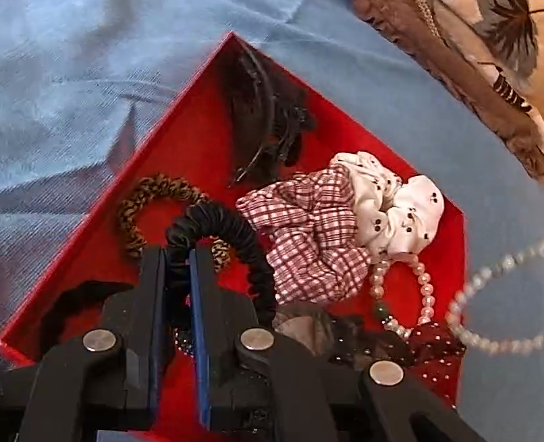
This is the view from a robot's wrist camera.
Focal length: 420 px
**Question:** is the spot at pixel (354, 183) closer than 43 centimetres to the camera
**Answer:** yes

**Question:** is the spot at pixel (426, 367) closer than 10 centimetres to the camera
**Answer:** no

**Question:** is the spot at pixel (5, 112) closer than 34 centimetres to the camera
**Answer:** yes

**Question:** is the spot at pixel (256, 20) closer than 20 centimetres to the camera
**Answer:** no

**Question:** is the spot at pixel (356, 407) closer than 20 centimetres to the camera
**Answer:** yes

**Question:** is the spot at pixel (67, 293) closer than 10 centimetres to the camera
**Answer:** no

